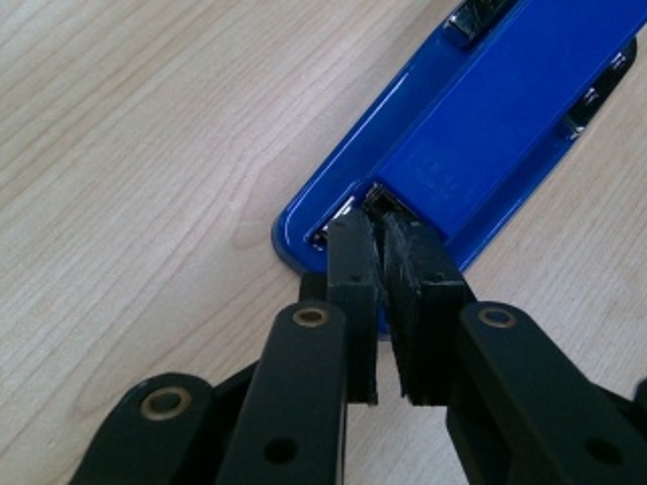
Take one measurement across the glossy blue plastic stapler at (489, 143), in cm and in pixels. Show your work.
Real size ≈ 5.4 cm
Opposite edges: (402, 71), (537, 184)
Size in the image = sqrt((537 - 402)^2 + (184 - 71)^2) = 176 px
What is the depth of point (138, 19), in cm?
13.7
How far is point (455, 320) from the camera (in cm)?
7.8
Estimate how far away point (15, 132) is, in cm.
12.5
